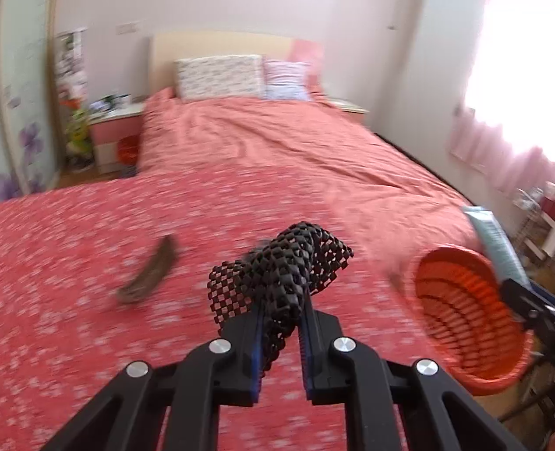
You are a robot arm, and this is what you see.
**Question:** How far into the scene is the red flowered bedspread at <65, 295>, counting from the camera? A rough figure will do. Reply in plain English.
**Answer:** From the look of it, the red flowered bedspread at <65, 295> is 0.23 m from the camera.

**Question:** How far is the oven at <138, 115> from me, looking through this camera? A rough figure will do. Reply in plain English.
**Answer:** I can't tell, because I don't see any oven.

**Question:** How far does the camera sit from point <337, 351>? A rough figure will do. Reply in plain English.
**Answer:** Looking through the camera, point <337, 351> is about 0.07 m away.

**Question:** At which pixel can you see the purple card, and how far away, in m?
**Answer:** There isn't a purple card in this view.

